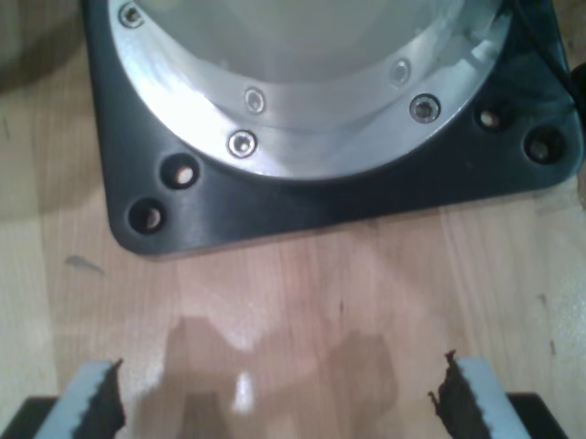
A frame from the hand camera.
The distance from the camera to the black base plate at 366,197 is 17.0 centimetres.
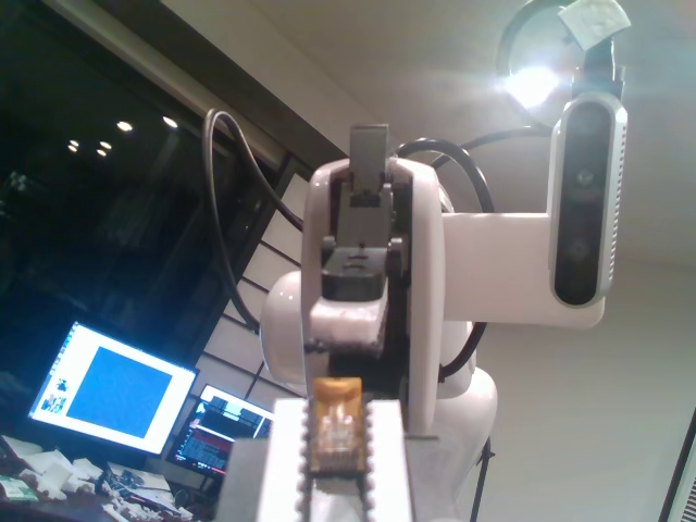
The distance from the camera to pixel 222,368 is 280.7 centimetres.
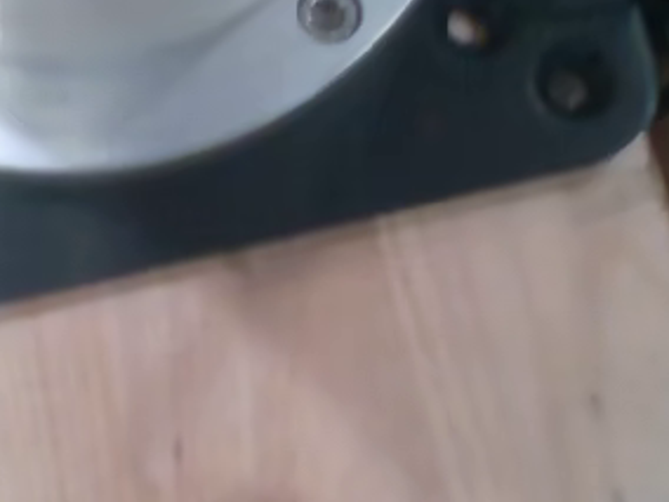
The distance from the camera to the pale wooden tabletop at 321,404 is 20.4 centimetres.
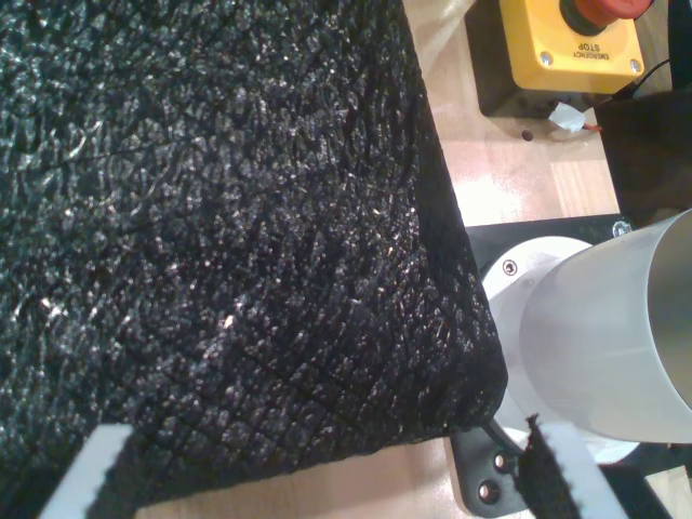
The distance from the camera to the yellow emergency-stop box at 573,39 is 34.4 centimetres.
